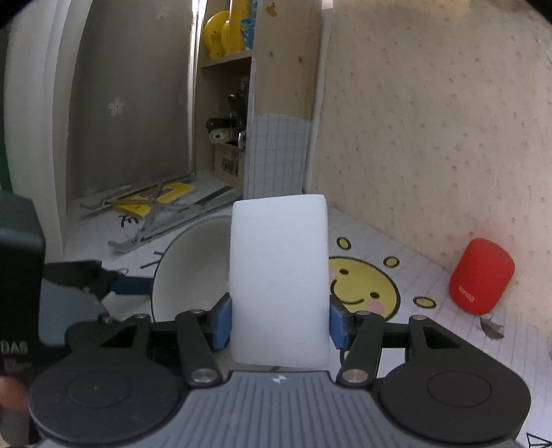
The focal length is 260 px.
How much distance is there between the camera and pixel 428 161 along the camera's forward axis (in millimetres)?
307

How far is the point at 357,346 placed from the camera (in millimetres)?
71

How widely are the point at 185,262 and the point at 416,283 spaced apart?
0.278 m

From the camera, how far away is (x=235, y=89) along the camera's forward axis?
503 millimetres

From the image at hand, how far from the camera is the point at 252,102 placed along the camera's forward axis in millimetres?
348

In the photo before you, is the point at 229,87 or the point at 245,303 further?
the point at 229,87

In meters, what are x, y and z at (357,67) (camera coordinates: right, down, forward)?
(0.126, -0.276, 0.328)

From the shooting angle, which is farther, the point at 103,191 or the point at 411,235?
the point at 103,191

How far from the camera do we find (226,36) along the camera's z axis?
358 millimetres

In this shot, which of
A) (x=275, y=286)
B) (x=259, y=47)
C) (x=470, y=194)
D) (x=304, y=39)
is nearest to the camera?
(x=275, y=286)

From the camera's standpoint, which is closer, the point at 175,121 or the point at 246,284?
the point at 246,284

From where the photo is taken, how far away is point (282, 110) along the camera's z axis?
0.390 m

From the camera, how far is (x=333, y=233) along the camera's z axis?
1.273ft

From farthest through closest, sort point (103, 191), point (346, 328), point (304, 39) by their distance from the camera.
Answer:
point (103, 191) → point (304, 39) → point (346, 328)

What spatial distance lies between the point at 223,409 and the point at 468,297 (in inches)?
12.42

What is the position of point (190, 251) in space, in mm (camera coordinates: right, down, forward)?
(-67, 8, 186)

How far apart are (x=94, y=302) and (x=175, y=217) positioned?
0.790ft

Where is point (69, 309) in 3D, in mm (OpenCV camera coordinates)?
(-127, 42, 113)

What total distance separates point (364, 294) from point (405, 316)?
5.5 centimetres

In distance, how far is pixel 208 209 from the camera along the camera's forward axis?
0.394 m

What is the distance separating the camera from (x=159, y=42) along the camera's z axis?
1.156 feet

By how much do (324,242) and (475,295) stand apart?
0.246m

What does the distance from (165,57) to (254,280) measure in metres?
0.509
